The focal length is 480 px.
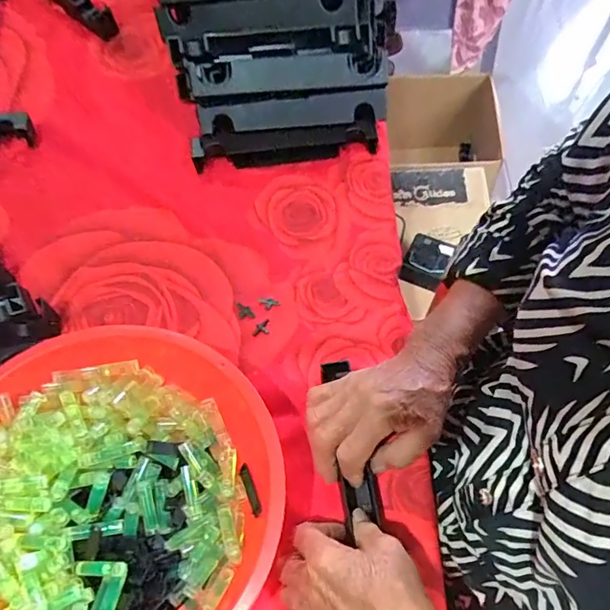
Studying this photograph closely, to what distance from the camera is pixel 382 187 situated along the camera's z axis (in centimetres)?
54.1

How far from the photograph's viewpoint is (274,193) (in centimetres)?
54.5

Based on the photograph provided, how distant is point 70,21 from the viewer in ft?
2.30

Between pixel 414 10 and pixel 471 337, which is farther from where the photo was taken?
pixel 414 10

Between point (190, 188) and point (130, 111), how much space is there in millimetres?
138

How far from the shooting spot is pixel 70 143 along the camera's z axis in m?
0.60

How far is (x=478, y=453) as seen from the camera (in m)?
0.33

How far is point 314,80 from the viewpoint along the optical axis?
540mm

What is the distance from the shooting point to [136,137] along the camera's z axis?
59.8cm

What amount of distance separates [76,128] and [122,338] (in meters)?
0.34

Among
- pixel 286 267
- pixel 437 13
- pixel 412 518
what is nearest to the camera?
pixel 412 518

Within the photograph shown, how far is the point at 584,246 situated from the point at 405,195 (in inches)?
27.84

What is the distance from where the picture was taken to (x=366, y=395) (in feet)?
1.11

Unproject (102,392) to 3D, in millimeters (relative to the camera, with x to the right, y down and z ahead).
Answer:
(-152, 70, 376)

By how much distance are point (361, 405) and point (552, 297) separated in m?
0.14

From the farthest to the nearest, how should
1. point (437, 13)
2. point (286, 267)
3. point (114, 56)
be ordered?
point (437, 13)
point (114, 56)
point (286, 267)

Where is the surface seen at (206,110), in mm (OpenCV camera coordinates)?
(-99, -194, 555)

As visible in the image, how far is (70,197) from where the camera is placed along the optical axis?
56.7 centimetres

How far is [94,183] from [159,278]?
148 mm

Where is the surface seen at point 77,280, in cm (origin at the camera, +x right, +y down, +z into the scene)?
(-21.9, -1.8, 50.5)

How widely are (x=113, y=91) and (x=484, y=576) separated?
661 millimetres

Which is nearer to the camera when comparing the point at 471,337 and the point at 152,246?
the point at 471,337
